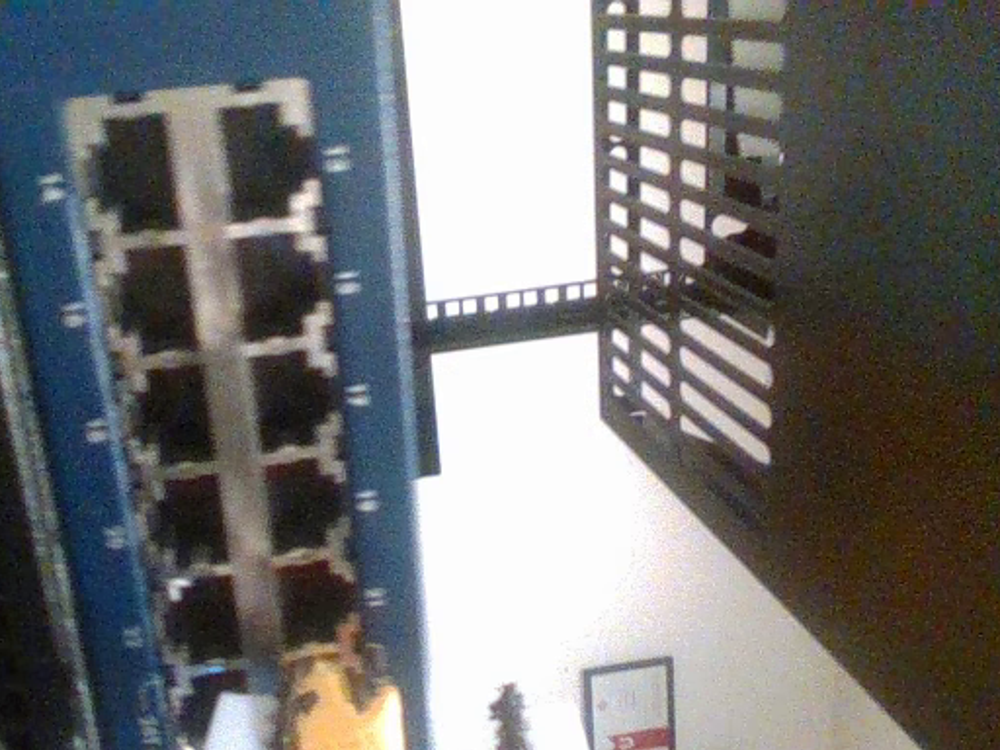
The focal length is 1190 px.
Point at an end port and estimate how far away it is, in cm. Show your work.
Position in the image: (268, 155)
Edges: (263, 104), (276, 218)
Size in the image = √((276 − 263)² + (218 − 104)²) = 115 px
True size ≈ 1.2 cm
Depth = focal length × true size / size in the image = 1190 × 1.2 / 115 = 12.4 cm
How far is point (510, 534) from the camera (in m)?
2.890
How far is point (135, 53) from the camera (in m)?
0.124
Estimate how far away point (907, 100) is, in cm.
29.8
